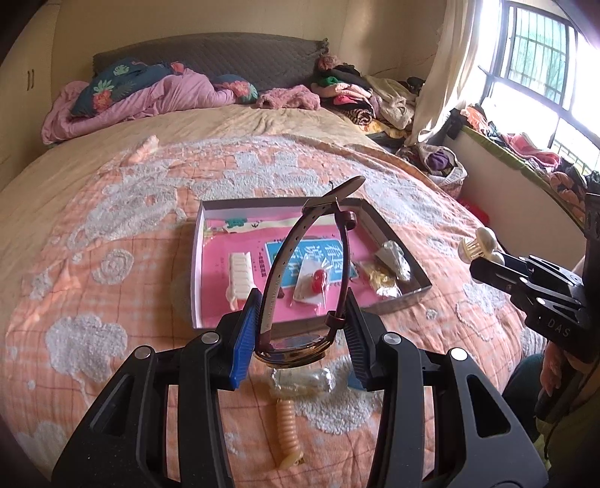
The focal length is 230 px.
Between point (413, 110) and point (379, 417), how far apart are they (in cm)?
194.5

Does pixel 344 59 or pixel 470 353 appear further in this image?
pixel 344 59

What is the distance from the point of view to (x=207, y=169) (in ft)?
1.683

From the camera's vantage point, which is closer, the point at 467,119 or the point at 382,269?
the point at 382,269

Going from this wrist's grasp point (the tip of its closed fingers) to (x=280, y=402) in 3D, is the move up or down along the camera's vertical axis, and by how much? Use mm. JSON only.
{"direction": "down", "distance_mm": 122}

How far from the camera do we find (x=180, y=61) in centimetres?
119.6

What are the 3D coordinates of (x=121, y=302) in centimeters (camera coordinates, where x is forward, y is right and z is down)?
(22.4, -22.9, 8.1)

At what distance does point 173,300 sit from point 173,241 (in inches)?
4.25

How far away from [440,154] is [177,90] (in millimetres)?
1808

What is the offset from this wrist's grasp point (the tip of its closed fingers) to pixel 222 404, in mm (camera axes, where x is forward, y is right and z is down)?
(42, -74, 125)

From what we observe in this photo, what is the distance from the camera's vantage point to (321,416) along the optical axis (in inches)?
7.12

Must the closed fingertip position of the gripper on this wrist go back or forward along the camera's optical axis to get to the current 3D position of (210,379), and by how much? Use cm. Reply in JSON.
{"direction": "back", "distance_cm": 6.9}

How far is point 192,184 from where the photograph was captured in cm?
45.0

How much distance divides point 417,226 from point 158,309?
1.628ft

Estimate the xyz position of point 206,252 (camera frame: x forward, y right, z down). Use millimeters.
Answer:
(315, -134, 20)

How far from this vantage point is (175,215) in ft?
1.198

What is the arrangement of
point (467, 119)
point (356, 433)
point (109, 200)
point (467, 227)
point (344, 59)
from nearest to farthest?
1. point (356, 433)
2. point (109, 200)
3. point (467, 227)
4. point (467, 119)
5. point (344, 59)

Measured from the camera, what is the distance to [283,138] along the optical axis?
30.09 inches

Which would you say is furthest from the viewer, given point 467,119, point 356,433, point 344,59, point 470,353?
point 344,59

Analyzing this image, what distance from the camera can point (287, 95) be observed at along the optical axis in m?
1.318

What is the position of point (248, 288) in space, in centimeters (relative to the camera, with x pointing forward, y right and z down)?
(23.7, -5.4, 5.2)

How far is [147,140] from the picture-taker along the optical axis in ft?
1.852

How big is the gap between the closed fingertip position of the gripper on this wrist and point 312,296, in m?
0.149

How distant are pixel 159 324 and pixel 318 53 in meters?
2.235

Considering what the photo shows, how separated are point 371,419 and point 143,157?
0.774 m

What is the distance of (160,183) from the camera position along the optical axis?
442 millimetres

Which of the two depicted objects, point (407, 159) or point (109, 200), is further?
point (407, 159)
